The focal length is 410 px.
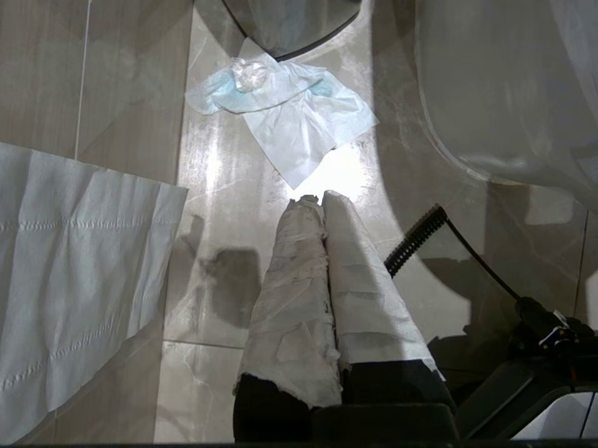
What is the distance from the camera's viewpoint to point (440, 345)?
60.0 cm

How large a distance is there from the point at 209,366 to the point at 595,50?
54.5cm

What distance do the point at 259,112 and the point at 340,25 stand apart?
6.48 inches

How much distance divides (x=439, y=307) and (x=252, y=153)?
1.164 ft

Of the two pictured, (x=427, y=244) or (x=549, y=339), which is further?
(x=427, y=244)

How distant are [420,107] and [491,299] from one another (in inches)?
11.82

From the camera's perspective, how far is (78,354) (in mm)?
170

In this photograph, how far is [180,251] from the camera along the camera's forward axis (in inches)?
22.45

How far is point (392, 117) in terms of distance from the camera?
591 mm

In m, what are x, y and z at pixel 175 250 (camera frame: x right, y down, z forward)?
(-0.178, 0.039, 0.570)

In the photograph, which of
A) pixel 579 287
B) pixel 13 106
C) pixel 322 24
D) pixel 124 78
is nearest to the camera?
pixel 13 106

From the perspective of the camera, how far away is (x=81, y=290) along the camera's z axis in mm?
164

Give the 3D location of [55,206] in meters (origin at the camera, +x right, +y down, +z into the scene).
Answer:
(-0.087, -0.006, 0.138)

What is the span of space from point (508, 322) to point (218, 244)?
1.449 ft

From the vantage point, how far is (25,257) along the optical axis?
126 millimetres

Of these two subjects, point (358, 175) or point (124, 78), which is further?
point (358, 175)

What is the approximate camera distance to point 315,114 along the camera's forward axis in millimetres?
580

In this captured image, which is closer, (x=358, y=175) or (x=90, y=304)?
(x=90, y=304)

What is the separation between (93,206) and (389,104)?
0.51 m

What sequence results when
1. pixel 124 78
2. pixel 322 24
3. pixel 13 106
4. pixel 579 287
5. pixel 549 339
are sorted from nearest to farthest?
pixel 13 106, pixel 124 78, pixel 549 339, pixel 322 24, pixel 579 287

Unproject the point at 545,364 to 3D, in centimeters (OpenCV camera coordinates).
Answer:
(24.0, 13.7, 39.7)

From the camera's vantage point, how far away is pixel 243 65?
1.855 ft

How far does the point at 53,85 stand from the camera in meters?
0.27
